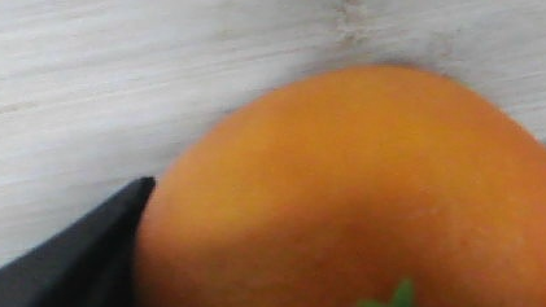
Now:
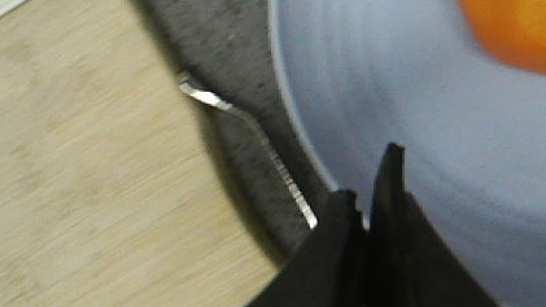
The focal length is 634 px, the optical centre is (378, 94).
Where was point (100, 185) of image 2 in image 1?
[475, 84]
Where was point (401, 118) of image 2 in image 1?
out of view
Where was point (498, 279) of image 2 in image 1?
out of view
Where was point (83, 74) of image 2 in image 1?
out of view
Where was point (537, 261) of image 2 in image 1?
out of view
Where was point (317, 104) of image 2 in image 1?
out of view
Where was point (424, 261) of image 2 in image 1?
on the gripper
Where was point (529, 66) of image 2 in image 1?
out of view
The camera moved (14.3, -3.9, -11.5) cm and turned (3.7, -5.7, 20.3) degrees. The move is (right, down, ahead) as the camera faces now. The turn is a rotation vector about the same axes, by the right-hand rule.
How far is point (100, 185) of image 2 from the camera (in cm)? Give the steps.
Same point in image 1: (475, 84)
Lens distortion: small
Without the rotation = (475, 84) rotated by (-3.7, 5.7, -20.3) degrees = (537, 79)
Disparity in x = 537 - 100 = 437 px
Pixels from centre = 537 - 378 = 159 px
Depth = (focal length × move right - pixels from centre × move ahead) / disparity = (634 × 14.3 - 159 × (-11.5)) / 437 = (9066.2 - (-1828.5)) / 437 = 10894.7 / 437 = 24.9 cm
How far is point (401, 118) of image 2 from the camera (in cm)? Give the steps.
Same point in image 1: out of view, so can't triangulate
Depth ≈ 25.4 cm
